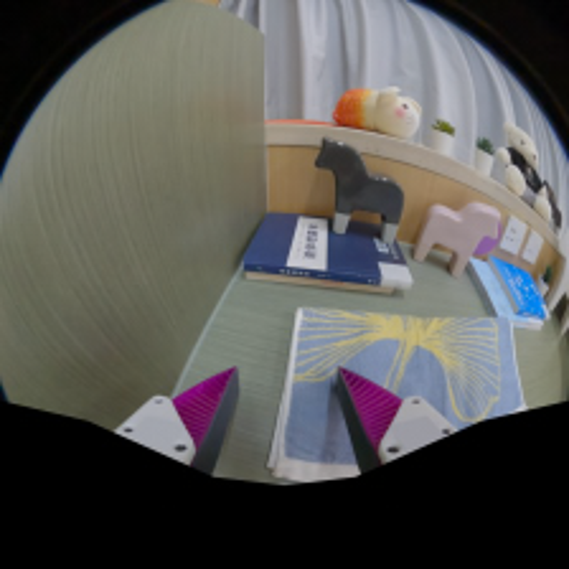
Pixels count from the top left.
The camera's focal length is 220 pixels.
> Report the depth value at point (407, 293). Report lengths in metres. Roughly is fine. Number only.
0.29
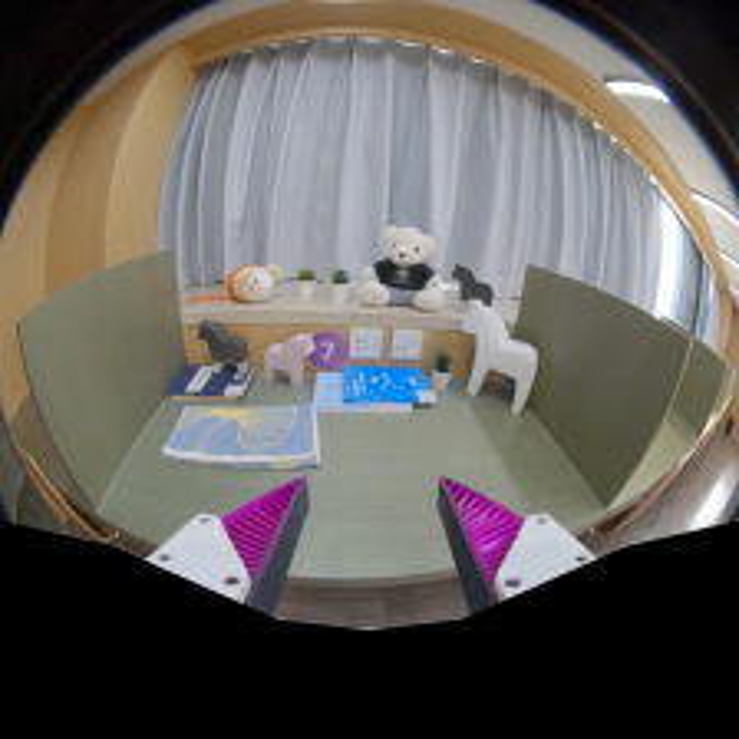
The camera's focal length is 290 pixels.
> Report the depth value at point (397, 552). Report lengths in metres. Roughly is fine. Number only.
0.38
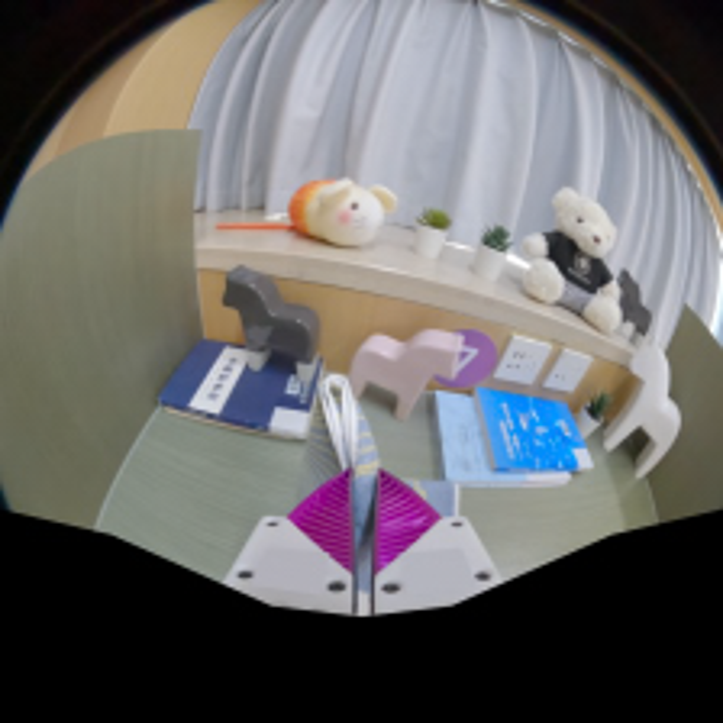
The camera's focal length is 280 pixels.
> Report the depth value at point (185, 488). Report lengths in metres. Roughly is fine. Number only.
0.27
